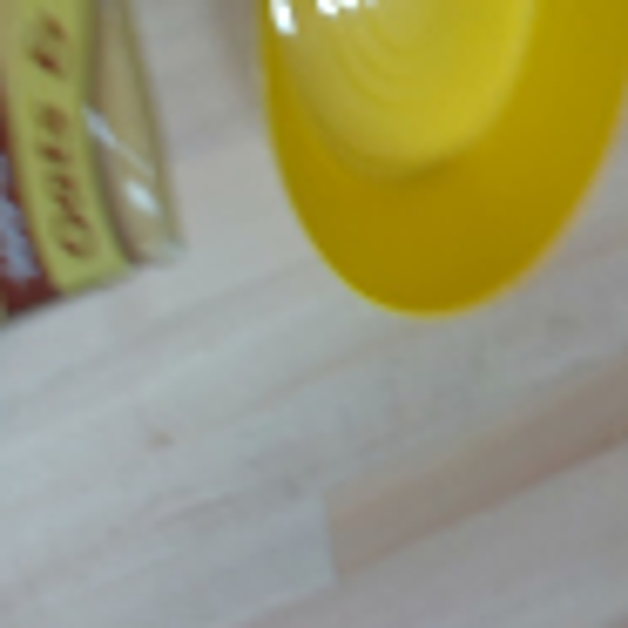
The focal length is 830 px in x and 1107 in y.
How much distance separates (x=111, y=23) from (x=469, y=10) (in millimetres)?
177

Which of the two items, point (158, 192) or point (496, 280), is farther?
point (496, 280)

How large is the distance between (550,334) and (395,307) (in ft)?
0.346

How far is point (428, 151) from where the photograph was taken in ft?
0.943

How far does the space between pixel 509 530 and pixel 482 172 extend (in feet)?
0.442

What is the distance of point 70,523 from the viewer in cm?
29.9

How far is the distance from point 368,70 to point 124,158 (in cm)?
15.4

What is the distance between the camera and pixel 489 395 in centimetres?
33.4

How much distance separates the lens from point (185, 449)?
302 mm

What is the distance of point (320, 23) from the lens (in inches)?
10.36

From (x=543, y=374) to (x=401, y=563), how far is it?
0.084 meters

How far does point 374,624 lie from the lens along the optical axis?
35.9 cm

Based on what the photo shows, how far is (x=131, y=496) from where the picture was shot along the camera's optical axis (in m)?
0.303

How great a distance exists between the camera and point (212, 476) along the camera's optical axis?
310mm

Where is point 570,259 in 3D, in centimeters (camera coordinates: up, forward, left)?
(1.6, 32.2, -9.9)

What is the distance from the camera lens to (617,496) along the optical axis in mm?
375

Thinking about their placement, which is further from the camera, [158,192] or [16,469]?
[16,469]

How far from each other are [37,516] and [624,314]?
234mm

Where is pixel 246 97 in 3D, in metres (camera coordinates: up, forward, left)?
(0.051, 0.265, 0.021)

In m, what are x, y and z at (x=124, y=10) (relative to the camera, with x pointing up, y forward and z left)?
(0.034, 0.126, 0.028)
